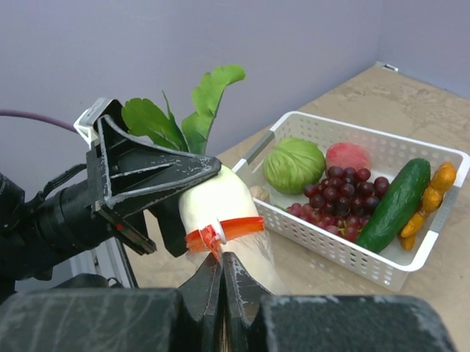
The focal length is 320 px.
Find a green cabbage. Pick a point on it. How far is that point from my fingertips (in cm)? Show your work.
Where the fingertips would meet: at (222, 258), depth ~ 14.6 cm
Green cabbage: at (296, 160), depth ~ 50.4 cm
Forward = object depth - fingertip depth = 50.4 - 14.6 = 35.8 cm
Right of the fingertips ~ 11.1 cm
Down from the fingertips ~ -6.6 cm
Straight-line distance = sqrt(forward**2 + right**2 + down**2) = sqrt(35.8**2 + 11.1**2 + (-6.6)**2) = 38.1 cm
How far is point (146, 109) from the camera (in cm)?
25.8
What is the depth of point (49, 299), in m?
0.034
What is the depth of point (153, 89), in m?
0.575
